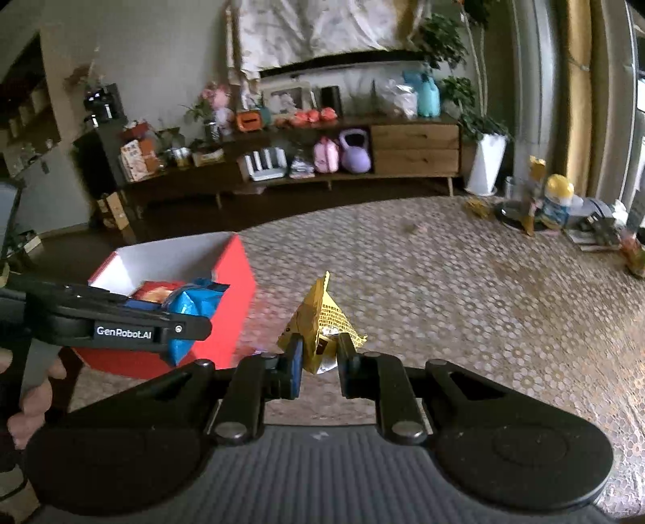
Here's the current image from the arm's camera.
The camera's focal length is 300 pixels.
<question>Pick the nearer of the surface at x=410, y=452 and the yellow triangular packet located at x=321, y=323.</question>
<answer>surface at x=410, y=452</answer>
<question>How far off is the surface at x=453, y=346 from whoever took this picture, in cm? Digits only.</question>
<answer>35.3</answer>
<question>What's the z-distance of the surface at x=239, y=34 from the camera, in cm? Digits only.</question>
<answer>142.7</answer>
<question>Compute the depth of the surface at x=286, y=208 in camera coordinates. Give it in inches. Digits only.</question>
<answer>74.2</answer>
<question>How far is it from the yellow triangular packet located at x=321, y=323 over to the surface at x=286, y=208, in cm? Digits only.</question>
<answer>180.6</answer>
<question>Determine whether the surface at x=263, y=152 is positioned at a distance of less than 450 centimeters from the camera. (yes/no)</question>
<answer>yes</answer>
